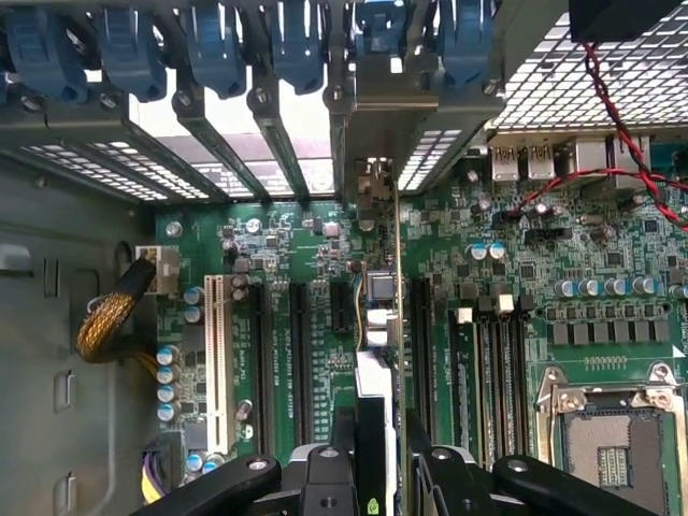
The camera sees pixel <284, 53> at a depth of 99mm.
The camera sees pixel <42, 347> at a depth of 147mm.
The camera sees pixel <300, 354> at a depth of 217mm.
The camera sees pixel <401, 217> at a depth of 222mm.
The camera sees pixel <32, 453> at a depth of 141mm.
